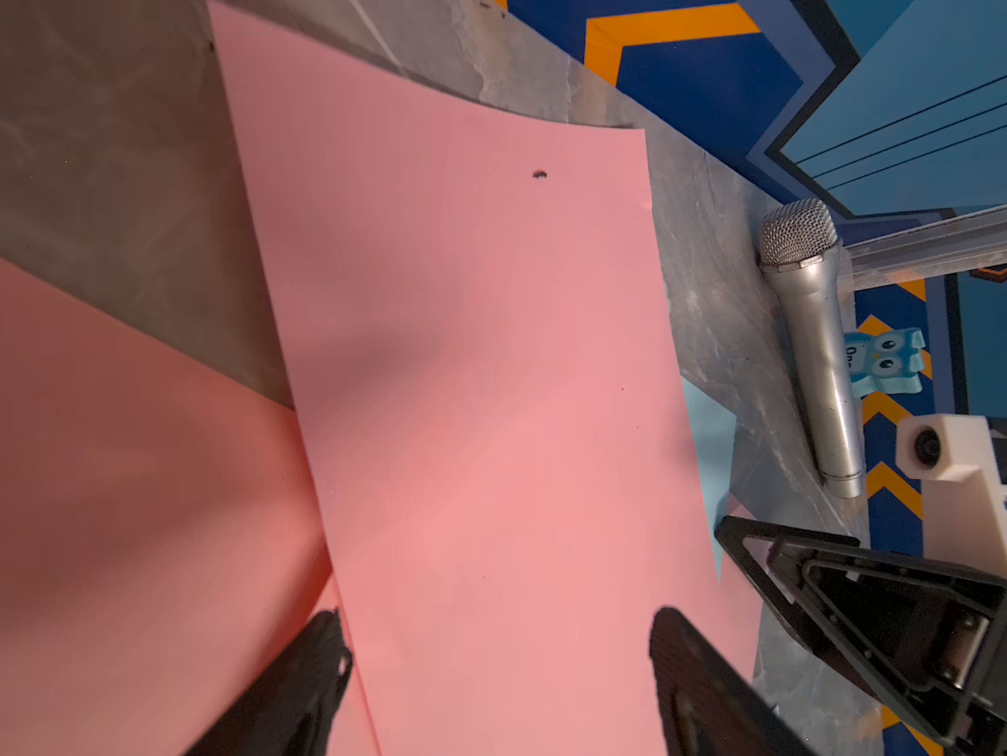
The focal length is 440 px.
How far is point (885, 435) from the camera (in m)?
0.524
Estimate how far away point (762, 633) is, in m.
0.301
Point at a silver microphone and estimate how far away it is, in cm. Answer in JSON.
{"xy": [803, 251], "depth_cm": 29.8}
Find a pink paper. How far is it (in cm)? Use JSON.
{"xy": [455, 226], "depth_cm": 16.5}
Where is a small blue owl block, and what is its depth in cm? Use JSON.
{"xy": [886, 360], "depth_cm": 34.6}
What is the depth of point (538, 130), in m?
0.195
